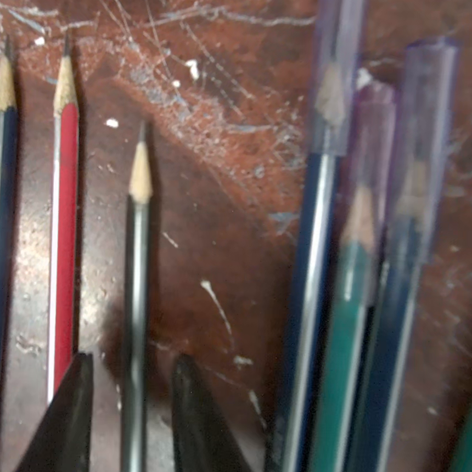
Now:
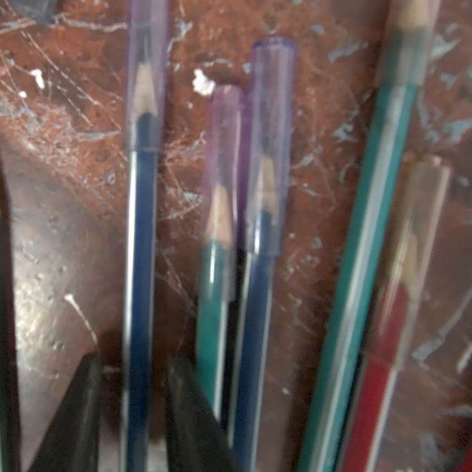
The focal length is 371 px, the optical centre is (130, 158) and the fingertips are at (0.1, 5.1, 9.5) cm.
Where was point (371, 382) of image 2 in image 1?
out of view
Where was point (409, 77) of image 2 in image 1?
out of view
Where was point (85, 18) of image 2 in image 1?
[245, 11]
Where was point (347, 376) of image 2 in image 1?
out of view
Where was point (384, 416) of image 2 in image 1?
out of view
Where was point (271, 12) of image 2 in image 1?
[452, 11]
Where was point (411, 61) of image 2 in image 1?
out of view
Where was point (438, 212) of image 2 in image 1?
out of view
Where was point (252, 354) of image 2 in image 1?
[385, 364]
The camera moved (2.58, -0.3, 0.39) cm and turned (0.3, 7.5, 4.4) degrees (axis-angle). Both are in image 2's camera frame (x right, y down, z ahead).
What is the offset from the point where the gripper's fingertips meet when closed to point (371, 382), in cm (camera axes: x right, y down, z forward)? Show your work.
Same point in image 1: out of view, so can't triangulate
Estimated depth ≈ 8.7 cm
Right of the camera ≈ 5.7 cm
Down from the camera ≈ 4.9 cm
Offset = (right, down, depth) - fingertips = (5.7, 4.9, 8.7) - (0.1, 5.1, 9.5) = (5.6, -0.2, -0.8) cm
Between the fingers? no
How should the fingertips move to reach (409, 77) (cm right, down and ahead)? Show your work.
Same point in image 1: out of view, so can't triangulate
Estimated depth ≈ 8.3 cm
Right of the camera = (x - centre x) · depth / focal length = (409 - 130) · 8.3 / 371 = 6.2 cm
Down from the camera = (y - centre y) · depth / focal length = (77 - 158) · 8.3 / 371 = -1.8 cm
Offset = (right, down, depth) - fingertips = (6.2, -1.8, 8.3) - (0.1, 5.1, 9.5) = (6.1, -6.9, -1.2) cm
Between the fingers? no
